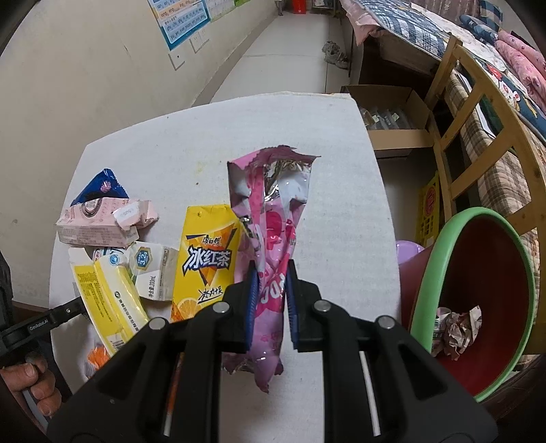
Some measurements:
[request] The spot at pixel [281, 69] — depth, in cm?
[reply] Estimated at 102.8 centimetres.
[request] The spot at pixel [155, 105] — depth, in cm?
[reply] Estimated at 63.5 centimetres.
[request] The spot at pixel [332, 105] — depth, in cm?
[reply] Estimated at 25.4 centimetres.
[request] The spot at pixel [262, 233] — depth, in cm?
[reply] Estimated at 11.2 centimetres.
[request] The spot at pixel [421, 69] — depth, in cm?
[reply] Estimated at 45.5 centimetres.
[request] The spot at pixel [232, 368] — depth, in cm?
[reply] Estimated at 9.0 centimetres.
